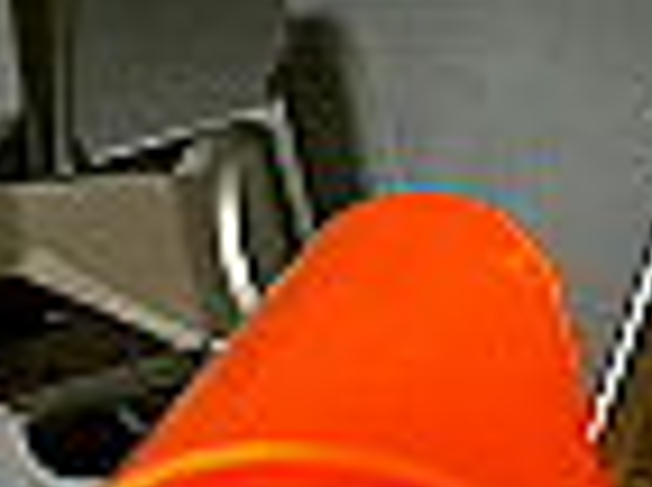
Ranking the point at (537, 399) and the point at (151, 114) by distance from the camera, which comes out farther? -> point at (151, 114)
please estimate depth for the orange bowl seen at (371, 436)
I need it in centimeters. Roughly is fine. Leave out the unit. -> 9
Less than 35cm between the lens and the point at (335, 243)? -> yep
